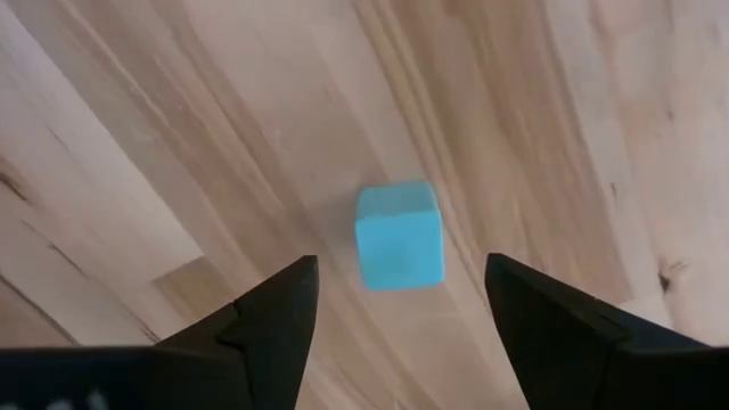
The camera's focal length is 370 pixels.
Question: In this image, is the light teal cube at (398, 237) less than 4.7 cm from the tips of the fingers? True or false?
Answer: true

